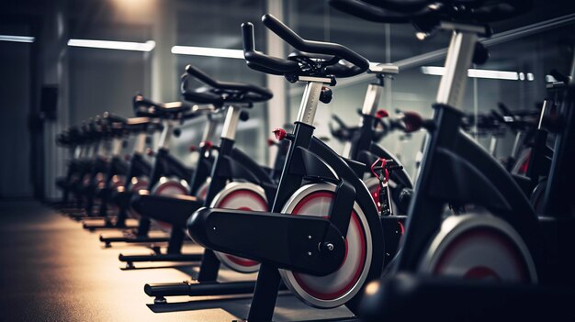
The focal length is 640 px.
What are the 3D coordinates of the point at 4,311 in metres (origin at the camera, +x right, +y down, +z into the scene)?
(-1.21, 0.64, 2.72)

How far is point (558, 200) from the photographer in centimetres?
185

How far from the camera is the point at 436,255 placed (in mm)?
1467

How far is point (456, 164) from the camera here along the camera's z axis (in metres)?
1.52

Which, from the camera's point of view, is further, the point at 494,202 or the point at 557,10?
the point at 557,10

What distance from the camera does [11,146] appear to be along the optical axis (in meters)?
11.0

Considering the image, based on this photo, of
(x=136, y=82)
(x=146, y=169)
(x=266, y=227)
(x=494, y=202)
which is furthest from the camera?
(x=136, y=82)

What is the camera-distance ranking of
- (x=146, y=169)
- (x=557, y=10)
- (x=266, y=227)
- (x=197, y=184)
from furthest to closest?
(x=146, y=169)
(x=557, y=10)
(x=197, y=184)
(x=266, y=227)

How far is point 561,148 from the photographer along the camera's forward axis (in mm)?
1869

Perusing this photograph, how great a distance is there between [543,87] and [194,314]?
3.46 meters

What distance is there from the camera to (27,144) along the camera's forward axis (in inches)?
439

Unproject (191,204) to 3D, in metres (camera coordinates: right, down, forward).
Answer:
(-0.55, 0.25, 3.62)

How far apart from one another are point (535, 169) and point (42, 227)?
5.23 metres

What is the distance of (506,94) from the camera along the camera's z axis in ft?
17.3

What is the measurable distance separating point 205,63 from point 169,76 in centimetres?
84

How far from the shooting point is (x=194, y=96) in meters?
3.21

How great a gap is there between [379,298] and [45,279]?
9.35ft

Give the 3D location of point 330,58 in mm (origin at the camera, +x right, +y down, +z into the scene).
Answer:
(155, -374, 2312)

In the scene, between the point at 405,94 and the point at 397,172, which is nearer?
the point at 397,172

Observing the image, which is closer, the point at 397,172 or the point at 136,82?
the point at 397,172

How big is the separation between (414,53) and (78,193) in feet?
15.5

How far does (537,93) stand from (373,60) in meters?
2.27

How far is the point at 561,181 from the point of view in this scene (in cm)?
186
